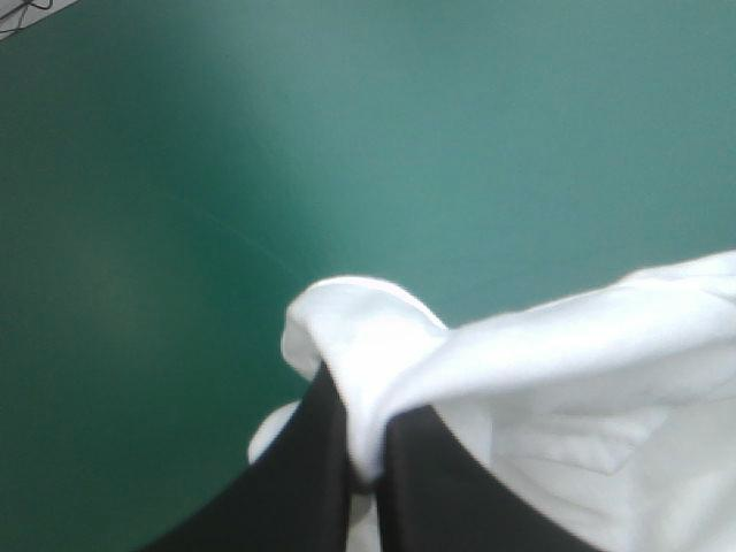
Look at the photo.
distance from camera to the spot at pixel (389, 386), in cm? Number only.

10.0

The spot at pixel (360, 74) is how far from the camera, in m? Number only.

0.425

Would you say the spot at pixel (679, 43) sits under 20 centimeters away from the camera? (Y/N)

N

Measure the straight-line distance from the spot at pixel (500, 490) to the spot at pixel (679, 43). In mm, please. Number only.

413

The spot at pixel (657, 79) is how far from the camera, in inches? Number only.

15.2

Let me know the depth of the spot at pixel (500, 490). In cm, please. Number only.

7.1

